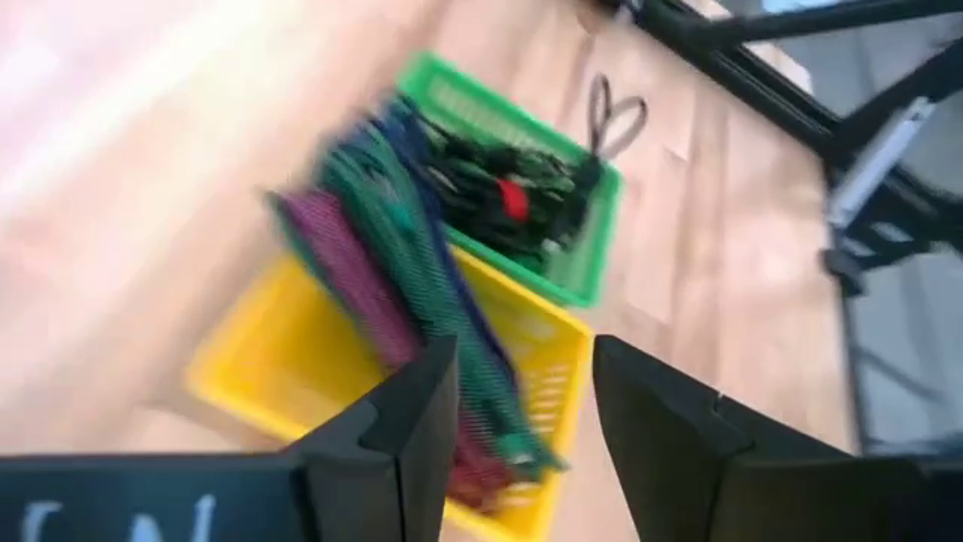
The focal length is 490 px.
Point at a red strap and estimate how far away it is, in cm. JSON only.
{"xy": [513, 193], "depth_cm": 29.9}
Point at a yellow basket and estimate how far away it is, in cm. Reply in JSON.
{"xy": [286, 366], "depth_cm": 24.0}
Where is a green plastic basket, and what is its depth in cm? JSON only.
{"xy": [459, 104], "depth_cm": 31.4}
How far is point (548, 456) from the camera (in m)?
0.216
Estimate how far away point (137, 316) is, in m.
0.225
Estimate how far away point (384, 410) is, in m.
0.070
